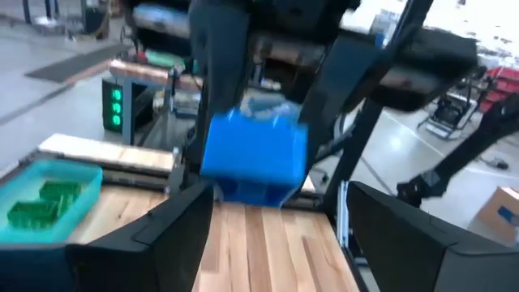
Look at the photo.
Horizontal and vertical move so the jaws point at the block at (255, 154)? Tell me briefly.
You'd go 0.012 meters to the left and 0.023 meters up.
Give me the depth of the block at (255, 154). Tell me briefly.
Around 0.090 meters.
